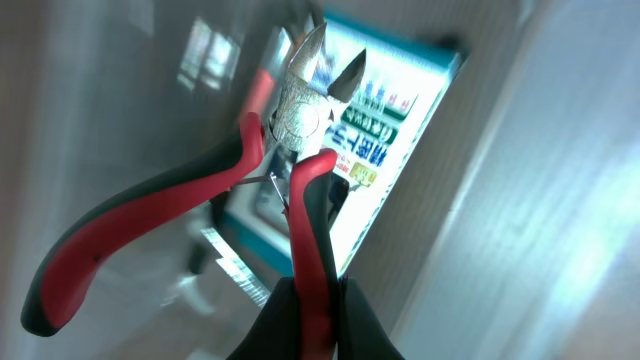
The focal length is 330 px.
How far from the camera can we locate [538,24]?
0.17 meters

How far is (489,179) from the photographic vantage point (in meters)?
0.19

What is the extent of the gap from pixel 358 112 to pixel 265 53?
0.269ft

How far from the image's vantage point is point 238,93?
0.663ft

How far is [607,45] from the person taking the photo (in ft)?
0.56

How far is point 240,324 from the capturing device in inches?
9.02

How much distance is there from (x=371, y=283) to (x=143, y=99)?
19.2 cm

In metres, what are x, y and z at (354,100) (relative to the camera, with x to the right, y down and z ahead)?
(0.015, -0.037, 0.150)

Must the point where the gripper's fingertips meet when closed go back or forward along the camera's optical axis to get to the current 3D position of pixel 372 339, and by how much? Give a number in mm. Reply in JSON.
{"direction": "back", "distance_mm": 35}

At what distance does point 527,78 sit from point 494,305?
0.14 metres

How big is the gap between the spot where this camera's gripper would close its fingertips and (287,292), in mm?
17

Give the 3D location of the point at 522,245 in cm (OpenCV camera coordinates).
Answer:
(12.0, 3.9, 19.3)

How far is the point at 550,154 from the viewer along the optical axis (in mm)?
183

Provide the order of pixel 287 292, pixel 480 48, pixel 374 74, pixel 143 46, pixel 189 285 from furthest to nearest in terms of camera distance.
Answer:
pixel 189 285
pixel 143 46
pixel 480 48
pixel 374 74
pixel 287 292

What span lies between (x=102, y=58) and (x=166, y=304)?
175mm

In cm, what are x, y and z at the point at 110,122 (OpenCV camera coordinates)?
(-14.4, -4.0, 21.9)

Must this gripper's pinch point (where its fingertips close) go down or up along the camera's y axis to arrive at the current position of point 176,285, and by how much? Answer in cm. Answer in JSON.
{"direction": "down", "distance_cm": 4.1}

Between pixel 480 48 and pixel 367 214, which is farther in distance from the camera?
pixel 480 48

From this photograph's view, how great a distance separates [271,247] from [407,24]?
0.484ft

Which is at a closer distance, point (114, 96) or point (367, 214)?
point (367, 214)

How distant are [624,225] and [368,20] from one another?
0.612 ft

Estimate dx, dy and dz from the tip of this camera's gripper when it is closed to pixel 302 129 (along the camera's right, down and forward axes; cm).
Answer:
(-0.5, -4.9, 0.1)

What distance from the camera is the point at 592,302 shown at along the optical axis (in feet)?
0.63

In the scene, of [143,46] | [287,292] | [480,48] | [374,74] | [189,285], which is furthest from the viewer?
[189,285]

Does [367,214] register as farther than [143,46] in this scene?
No

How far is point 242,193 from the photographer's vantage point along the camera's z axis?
0.615 ft

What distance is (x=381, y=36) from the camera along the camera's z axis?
0.464 feet
